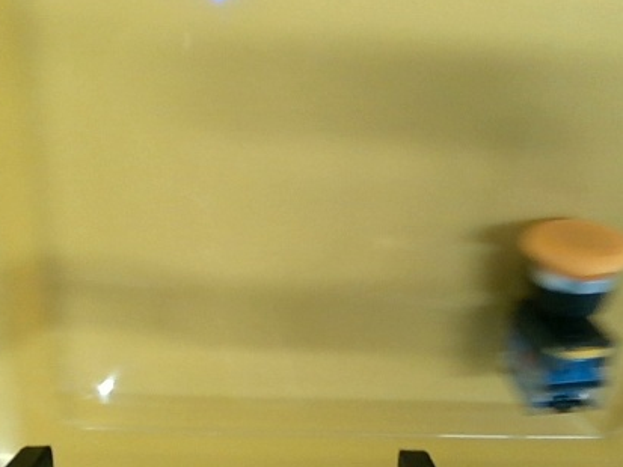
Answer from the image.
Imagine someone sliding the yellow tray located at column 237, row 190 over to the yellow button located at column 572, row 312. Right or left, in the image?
right

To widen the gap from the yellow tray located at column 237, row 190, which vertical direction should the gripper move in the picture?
down

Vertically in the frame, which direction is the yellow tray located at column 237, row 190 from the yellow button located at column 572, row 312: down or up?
up

